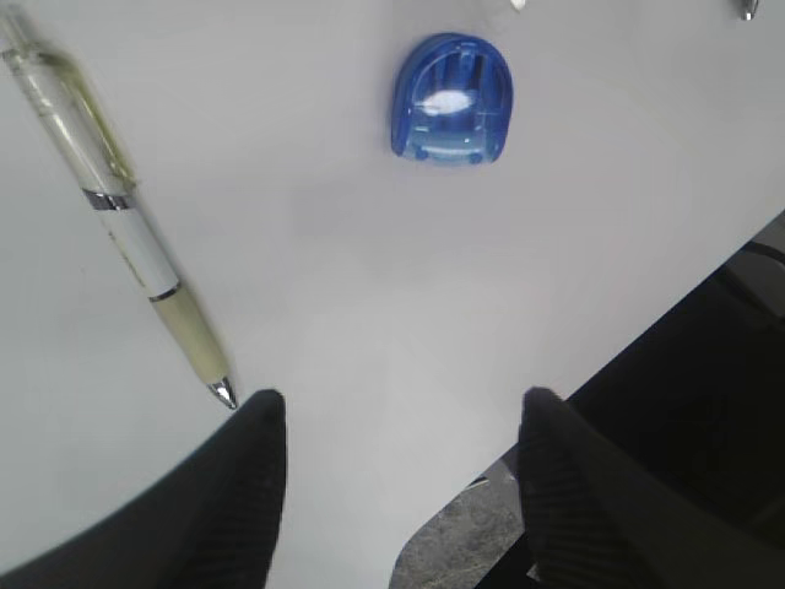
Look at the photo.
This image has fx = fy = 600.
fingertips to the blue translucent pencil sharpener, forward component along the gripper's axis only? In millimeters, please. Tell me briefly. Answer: 91 millimeters more.
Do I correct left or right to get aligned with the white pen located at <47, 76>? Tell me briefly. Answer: For the white pen located at <47, 76>, it's left.
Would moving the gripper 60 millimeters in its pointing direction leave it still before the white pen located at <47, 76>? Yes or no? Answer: yes
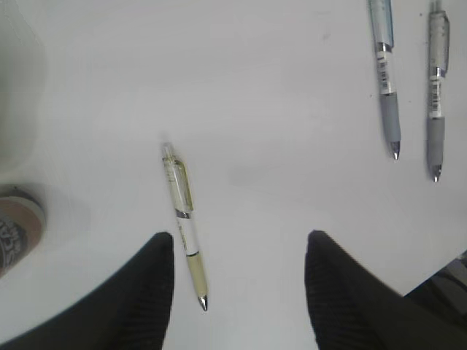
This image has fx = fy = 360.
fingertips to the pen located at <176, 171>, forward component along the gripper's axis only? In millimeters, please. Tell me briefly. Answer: 165 millimeters more.
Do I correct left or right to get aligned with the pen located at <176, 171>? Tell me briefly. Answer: For the pen located at <176, 171>, it's left.
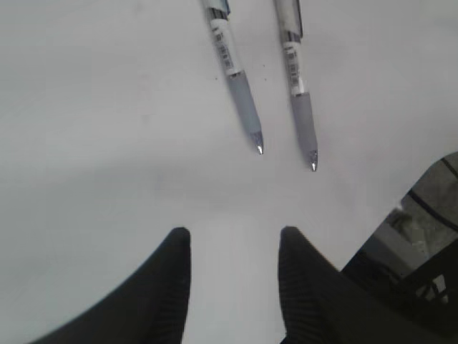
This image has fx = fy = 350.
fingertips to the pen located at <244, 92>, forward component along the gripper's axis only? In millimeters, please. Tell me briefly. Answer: 122 millimeters more.
